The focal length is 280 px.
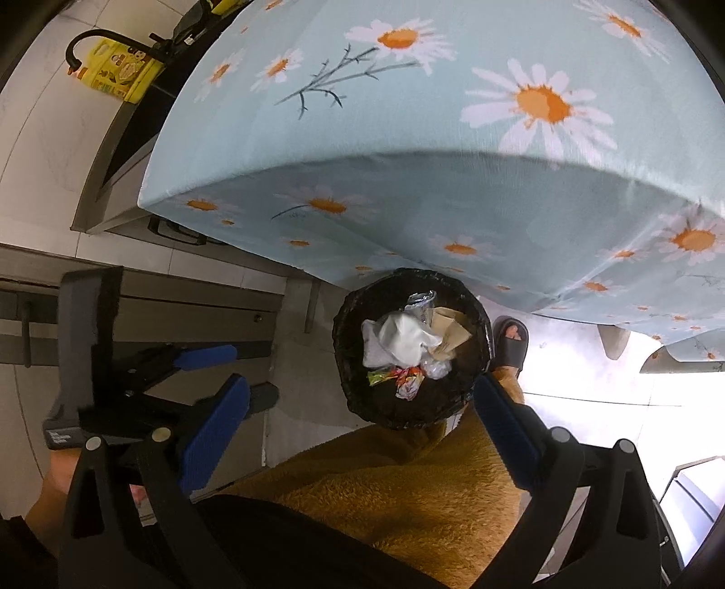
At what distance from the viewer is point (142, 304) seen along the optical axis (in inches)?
23.80

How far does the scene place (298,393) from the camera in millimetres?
1103

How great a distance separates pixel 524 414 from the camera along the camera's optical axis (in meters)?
0.076

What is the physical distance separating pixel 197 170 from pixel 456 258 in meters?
0.198

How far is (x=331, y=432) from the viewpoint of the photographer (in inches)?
40.05

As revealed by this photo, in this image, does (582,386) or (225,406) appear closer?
(225,406)

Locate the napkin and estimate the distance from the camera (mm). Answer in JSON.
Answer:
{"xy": [399, 340], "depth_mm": 469}

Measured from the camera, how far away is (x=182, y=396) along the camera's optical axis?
74.0 cm

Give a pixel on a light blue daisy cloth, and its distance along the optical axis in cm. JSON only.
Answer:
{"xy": [408, 159], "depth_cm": 8.8}

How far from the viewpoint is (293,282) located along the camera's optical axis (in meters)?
1.156

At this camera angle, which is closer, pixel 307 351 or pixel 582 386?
pixel 582 386

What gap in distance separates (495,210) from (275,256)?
0.298 metres

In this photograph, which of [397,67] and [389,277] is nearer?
[397,67]

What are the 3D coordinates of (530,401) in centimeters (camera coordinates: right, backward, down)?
(57.6, -76.4, 33.9)

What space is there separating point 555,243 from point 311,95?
0.480 feet

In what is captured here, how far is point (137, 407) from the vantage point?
115mm

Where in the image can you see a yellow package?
(123,73)

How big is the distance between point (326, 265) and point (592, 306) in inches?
14.36

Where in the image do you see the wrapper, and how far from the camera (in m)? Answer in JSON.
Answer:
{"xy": [396, 373], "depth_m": 0.476}

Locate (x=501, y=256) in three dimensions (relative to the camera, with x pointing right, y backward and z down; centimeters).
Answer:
(10.1, -17.8, -3.2)

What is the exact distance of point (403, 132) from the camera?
81 mm
